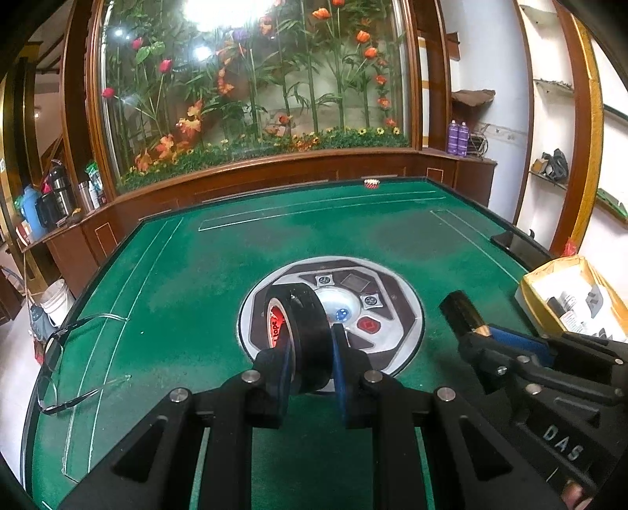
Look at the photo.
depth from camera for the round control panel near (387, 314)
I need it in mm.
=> 238
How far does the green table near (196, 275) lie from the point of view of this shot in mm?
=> 318
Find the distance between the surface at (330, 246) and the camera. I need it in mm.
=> 355
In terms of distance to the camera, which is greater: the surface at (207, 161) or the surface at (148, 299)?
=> surface at (207, 161)
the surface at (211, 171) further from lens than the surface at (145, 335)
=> Yes
